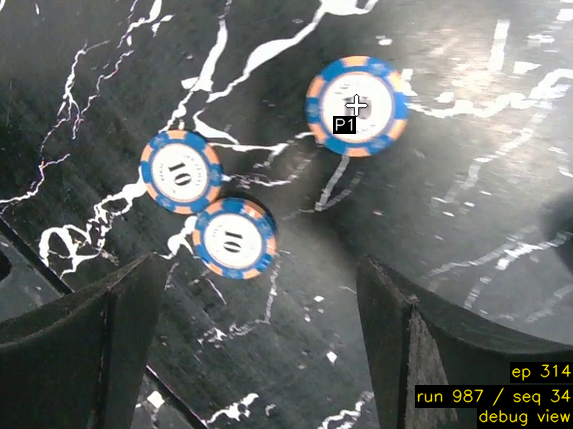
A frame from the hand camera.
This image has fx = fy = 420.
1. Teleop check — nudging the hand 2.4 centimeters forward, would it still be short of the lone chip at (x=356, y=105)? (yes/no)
Yes.
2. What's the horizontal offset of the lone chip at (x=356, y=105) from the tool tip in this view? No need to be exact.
Right: 4 centimeters.
